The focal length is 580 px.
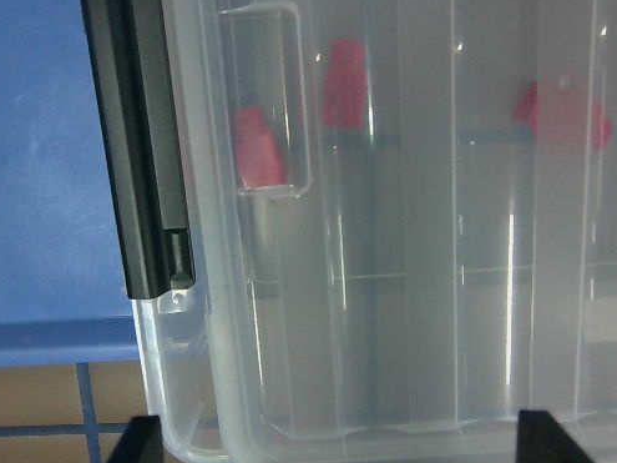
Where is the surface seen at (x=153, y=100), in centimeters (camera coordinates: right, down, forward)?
(-6.8, -5.8, 25.2)

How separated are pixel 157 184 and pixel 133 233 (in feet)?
0.084

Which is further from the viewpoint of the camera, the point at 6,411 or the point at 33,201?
the point at 6,411

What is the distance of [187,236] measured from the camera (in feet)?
0.896

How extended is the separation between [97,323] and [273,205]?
0.557ft

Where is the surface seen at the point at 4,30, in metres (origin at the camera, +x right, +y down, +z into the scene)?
(-0.213, -0.141, 0.395)

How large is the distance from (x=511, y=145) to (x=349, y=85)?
12.8 centimetres

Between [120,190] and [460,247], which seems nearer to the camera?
[120,190]

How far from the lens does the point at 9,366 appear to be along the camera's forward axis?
1.449ft

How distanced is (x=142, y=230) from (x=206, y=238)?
0.033 meters

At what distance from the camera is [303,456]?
298 millimetres

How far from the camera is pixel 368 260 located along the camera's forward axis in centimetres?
45.1

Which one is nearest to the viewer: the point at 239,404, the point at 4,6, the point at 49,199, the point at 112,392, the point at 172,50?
the point at 172,50

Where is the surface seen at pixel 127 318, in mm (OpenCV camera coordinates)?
(-144, 70, 458)

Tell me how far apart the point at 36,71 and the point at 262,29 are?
6.45 inches

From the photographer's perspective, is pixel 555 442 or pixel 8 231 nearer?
pixel 555 442

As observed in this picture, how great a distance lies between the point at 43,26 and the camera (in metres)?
0.395

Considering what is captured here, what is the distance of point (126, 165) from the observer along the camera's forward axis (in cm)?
25.4

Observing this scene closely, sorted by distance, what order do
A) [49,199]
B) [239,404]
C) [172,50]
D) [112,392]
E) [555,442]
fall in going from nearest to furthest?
[555,442], [172,50], [239,404], [49,199], [112,392]

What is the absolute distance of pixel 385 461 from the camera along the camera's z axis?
0.296 meters

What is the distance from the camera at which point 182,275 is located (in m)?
0.277

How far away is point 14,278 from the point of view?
1.467 feet

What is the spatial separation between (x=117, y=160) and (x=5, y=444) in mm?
365
